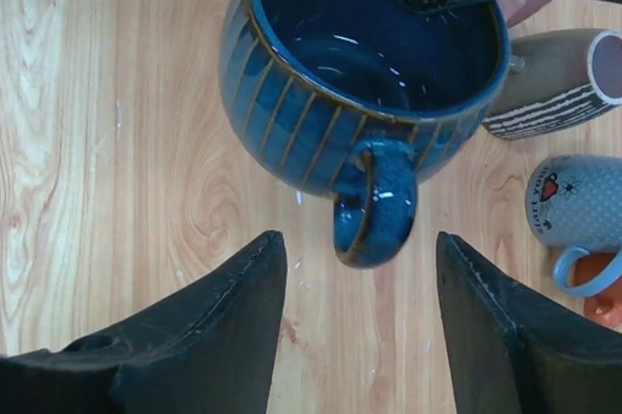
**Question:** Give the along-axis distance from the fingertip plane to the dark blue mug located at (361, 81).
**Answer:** Estimated 5.9 centimeters.

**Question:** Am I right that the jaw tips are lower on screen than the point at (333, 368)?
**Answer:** No.

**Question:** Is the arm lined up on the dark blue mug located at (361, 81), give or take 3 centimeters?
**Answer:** Yes.

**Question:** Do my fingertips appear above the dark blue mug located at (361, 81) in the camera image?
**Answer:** No.

